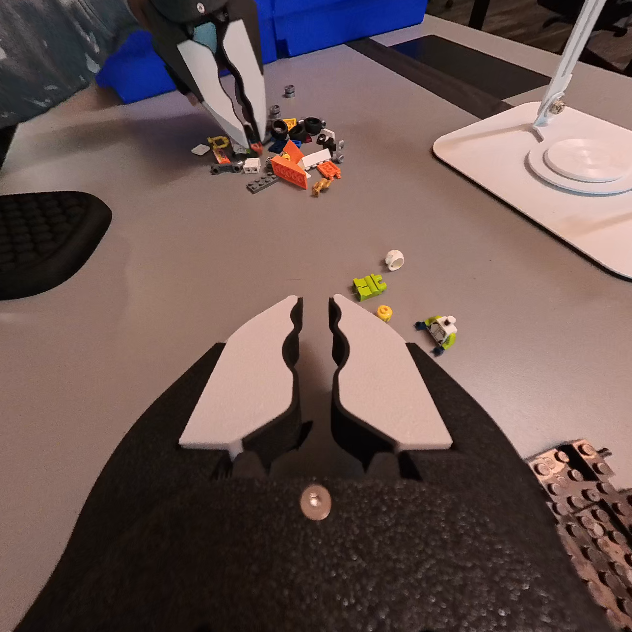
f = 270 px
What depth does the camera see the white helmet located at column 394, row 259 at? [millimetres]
193 millimetres
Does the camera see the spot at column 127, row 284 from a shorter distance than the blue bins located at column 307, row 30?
yes
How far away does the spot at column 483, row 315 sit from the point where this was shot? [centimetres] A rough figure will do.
18 centimetres
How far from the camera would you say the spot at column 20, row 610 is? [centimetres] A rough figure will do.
12 centimetres
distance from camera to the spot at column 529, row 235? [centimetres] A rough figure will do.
21 centimetres
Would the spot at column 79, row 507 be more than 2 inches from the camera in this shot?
yes
